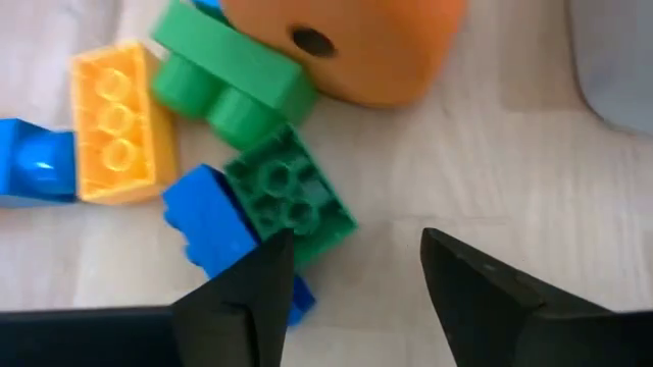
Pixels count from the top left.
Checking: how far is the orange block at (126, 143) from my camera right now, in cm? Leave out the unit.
13.4

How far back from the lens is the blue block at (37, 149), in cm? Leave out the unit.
13.4

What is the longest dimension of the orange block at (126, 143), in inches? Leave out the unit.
2.7

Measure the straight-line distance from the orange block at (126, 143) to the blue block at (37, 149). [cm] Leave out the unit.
3.7

